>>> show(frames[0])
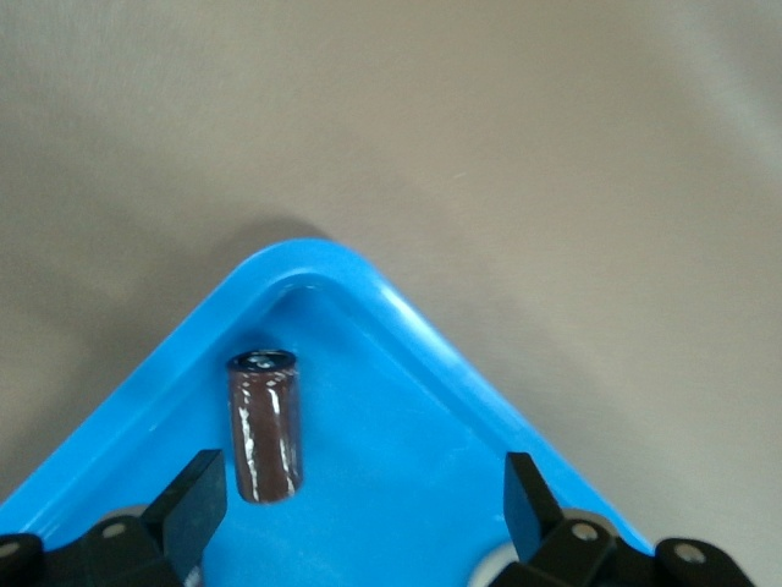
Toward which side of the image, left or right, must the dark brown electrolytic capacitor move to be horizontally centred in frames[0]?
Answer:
right
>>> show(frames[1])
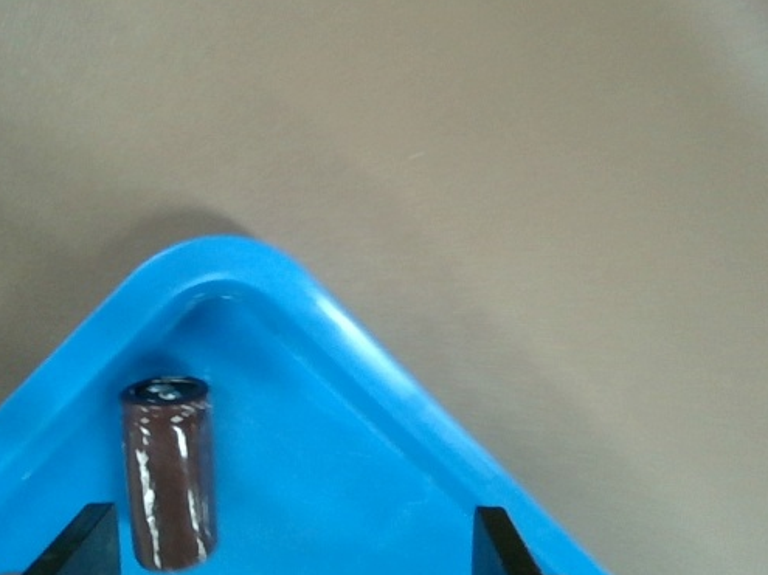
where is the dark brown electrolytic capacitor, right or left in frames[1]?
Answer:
left
